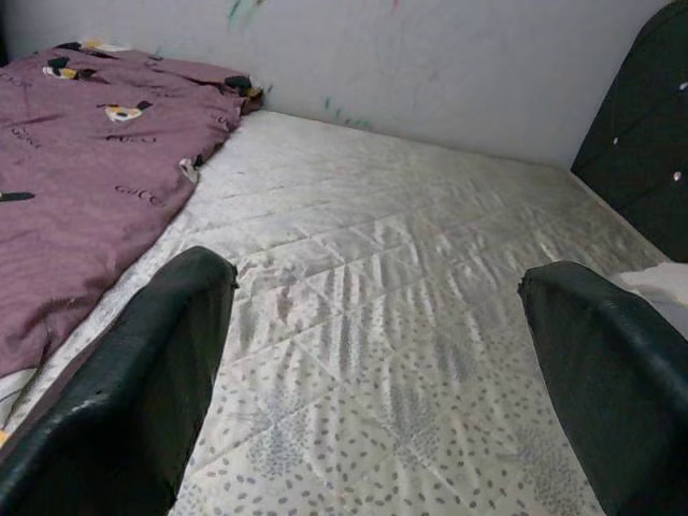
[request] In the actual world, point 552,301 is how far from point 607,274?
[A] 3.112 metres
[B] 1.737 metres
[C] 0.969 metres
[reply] [C] 0.969 metres
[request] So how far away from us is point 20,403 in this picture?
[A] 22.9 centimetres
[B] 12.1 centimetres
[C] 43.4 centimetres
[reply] [C] 43.4 centimetres
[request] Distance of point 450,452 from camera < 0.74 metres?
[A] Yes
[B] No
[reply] [A] Yes
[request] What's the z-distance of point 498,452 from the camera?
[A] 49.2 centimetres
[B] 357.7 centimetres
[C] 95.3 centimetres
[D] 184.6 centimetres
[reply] [A] 49.2 centimetres
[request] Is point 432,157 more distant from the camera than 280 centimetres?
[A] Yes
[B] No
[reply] [B] No
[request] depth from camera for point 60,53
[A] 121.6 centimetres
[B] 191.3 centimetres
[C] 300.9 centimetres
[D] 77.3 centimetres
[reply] [A] 121.6 centimetres
